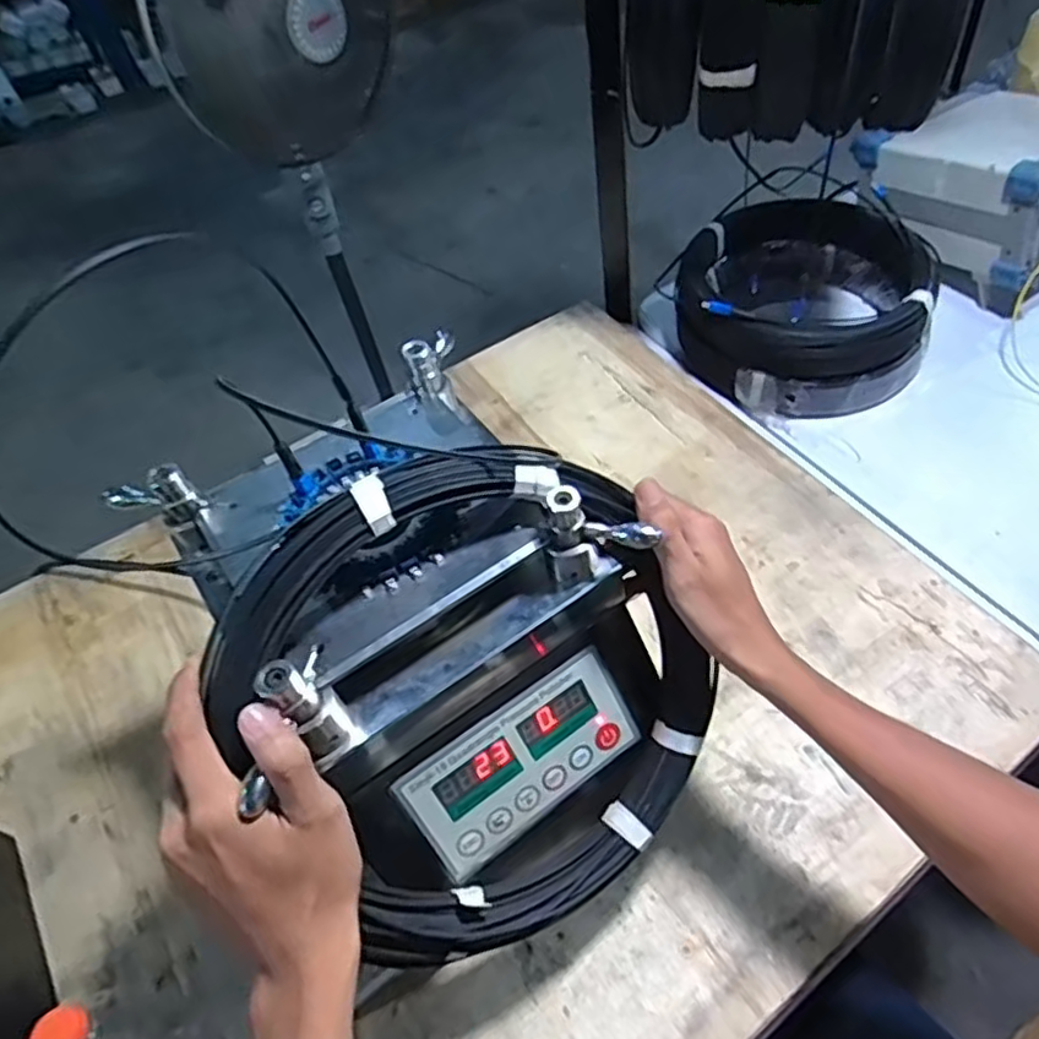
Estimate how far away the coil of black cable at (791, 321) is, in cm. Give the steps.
Endpoints: (674, 308), (934, 308)
Real size ≈ 32.6 cm
Size in pixels = 934 - 674 = 260 px
Focal length ≈ 760 px
Distance from the camera = focal length · real size / size in pixels = 760 · 32.6 / 260 = 95.3 cm
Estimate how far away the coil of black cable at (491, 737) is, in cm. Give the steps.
Endpoints: (241, 809), (667, 597)
Real size ≈ 28.9 cm
Size in pixels = √((667 - 241)² + (809 - 597)²) = 476 px
Distance from the camera = focal length · real size / size in pixels = 760 · 28.9 / 476 = 46.1 cm
